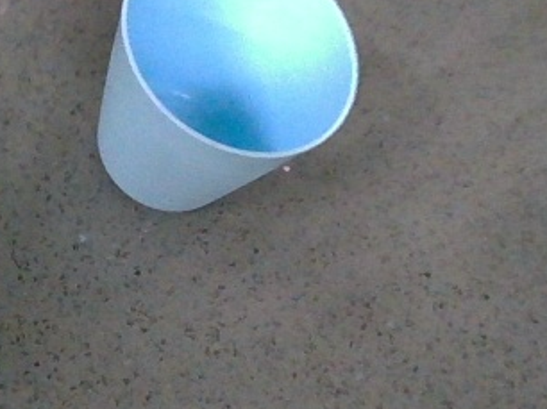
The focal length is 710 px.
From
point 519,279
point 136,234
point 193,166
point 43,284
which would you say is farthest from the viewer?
point 519,279

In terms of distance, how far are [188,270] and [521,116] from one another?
0.205 metres

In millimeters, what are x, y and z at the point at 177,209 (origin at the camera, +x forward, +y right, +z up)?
(268, -36, -2)

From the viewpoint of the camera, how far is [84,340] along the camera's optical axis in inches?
9.52

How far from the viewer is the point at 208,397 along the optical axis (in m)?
0.254

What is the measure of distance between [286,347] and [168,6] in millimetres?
133

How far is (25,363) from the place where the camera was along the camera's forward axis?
0.756 feet

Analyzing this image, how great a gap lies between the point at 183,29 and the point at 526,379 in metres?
0.210

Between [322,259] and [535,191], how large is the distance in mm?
131

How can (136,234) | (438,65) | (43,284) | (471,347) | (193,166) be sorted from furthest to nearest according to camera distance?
(438,65), (471,347), (136,234), (43,284), (193,166)

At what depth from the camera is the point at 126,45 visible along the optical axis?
7.68 inches

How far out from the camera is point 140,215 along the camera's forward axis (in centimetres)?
26.7

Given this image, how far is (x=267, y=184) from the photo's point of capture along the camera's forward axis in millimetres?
297

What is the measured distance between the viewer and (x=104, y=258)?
0.836 ft

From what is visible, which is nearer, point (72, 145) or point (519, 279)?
point (72, 145)

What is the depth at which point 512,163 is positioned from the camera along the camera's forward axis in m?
0.363

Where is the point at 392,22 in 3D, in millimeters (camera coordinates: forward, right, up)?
(363, 58, 91)

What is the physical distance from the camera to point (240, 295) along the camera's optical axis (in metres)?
0.274

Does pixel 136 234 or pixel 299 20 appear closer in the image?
pixel 299 20

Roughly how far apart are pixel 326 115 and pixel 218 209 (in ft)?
0.253

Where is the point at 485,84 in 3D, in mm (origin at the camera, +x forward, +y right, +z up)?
(375, 107, 61)

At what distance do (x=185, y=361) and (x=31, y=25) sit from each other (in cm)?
14.5

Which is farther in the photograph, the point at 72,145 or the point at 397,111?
the point at 397,111
